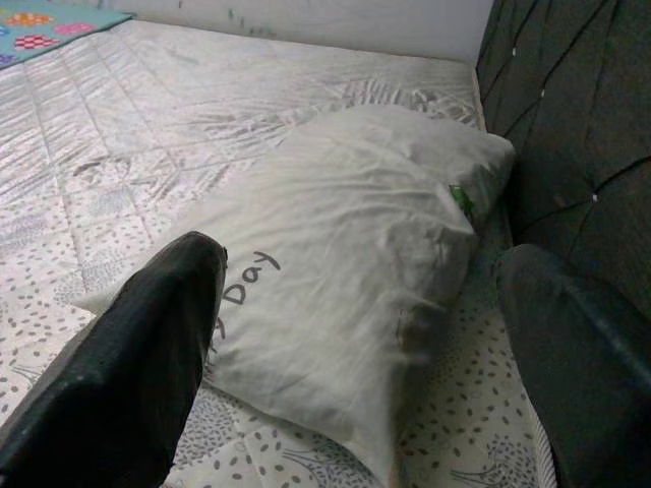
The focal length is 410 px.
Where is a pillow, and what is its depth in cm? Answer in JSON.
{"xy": [346, 202], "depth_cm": 44.3}
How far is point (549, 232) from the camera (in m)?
0.529
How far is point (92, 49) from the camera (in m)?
1.215
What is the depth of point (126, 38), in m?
1.312
